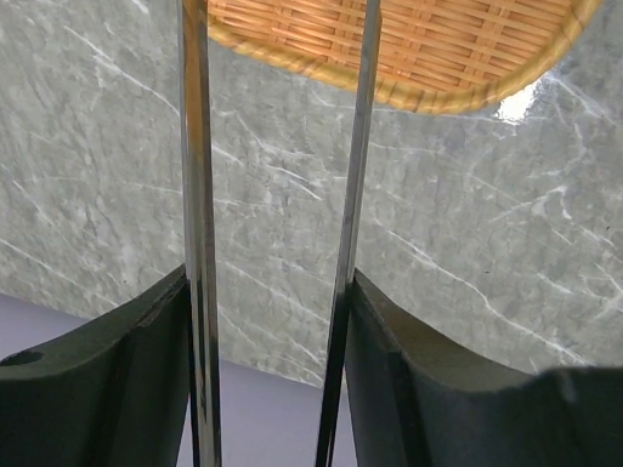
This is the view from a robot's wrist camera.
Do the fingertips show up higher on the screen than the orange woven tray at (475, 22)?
No.
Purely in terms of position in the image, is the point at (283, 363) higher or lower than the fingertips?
The point at (283, 363) is lower in the image.
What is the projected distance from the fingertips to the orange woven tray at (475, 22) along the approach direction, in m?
Roughly 0.123 meters.
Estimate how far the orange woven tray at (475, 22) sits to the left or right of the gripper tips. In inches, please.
Roughly 3.4 inches to the right.
